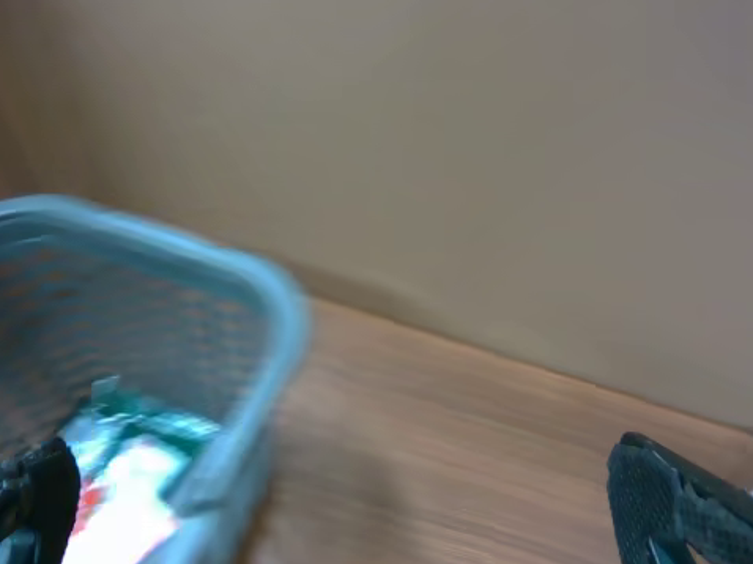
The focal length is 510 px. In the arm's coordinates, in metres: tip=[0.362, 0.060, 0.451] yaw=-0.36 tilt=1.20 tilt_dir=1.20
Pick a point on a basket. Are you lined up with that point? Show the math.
Basket: pixel (263, 306)
Where the gripper would land if it went straight down: below the picture
Gap right in the picture ≈ -0.051 m
Gap up in the picture ≈ 0.206 m
Picture right, in the arm's axes = (cos(yaw), sin(yaw)) = (cos(-0.36), sin(-0.36)) = (0.936, -0.352)
Picture up, in the arm's axes = (-sin(yaw), cos(yaw)) = (0.352, 0.936)
Move = gap right · picture right + gap up · picture up = -0.051 · (0.936, -0.352) + 0.206 · (0.352, 0.936) = (0.025, 0.211) m
Target = tip + move = (0.362, 0.060) + (0.025, 0.211) = (0.387, 0.271) m
Length of the move = √(0.025² + 0.211²) = 0.212 m
Lined up (within 0.02 m)? 0.212 ≥ 0.02, so no
